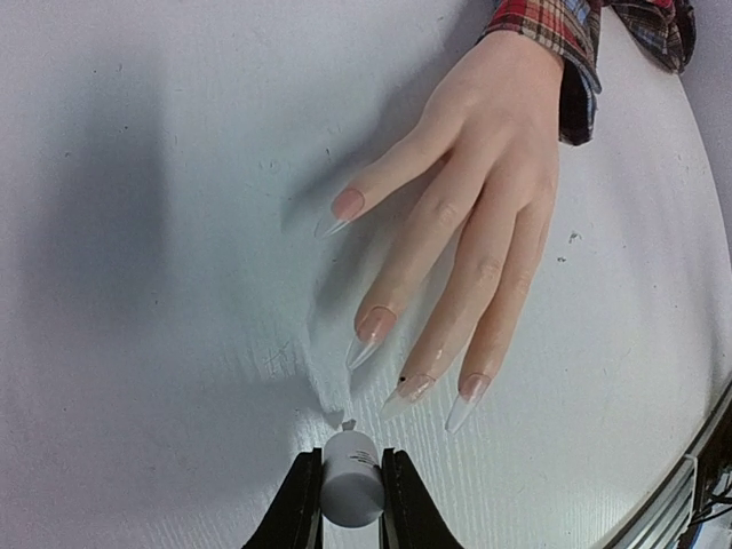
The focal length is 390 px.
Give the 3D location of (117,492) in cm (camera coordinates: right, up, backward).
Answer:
(-8.5, -7.9, -10.4)

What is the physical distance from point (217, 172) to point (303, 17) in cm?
9.0

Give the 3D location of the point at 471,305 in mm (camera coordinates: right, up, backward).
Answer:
(38, -13, -125)

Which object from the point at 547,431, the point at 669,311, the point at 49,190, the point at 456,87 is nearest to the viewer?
the point at 49,190

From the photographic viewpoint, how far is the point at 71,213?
0.112 m

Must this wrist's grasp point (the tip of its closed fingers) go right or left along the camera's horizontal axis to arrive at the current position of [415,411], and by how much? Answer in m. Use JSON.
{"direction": "right", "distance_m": 0.024}

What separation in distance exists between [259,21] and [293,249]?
108 mm

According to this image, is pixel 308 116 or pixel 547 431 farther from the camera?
pixel 547 431

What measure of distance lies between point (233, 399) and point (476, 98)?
0.466 ft

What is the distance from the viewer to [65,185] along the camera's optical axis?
11.1cm

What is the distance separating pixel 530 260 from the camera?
140 mm

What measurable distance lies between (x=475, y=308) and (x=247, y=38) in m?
0.145

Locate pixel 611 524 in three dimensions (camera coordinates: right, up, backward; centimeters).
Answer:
(19.0, -19.2, -20.3)

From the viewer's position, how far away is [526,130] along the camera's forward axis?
0.140 metres

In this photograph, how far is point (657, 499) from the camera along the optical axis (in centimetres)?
22.6

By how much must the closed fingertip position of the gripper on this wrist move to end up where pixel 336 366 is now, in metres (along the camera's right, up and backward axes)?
(-0.008, 0.015, -0.049)

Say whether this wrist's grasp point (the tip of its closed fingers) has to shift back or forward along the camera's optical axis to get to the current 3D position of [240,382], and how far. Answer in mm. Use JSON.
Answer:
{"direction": "forward", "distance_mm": 34}

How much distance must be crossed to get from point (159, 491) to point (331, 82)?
0.177 meters

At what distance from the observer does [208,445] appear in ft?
0.394

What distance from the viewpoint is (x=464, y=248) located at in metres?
0.129

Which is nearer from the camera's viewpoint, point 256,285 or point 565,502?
point 256,285

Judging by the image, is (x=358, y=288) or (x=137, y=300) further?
(x=358, y=288)

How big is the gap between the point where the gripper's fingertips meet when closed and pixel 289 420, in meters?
0.046

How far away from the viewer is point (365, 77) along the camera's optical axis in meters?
0.165

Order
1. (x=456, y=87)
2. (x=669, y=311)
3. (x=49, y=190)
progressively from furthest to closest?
(x=669, y=311)
(x=456, y=87)
(x=49, y=190)

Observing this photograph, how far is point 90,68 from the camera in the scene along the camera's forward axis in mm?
118

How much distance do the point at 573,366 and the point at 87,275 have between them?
0.779 feet
